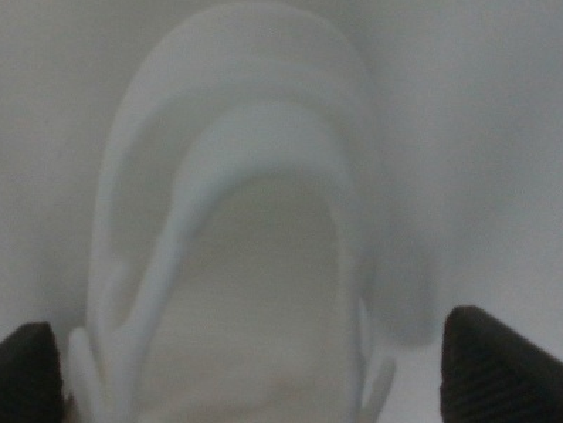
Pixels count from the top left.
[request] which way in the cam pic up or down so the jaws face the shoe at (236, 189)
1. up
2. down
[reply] 1
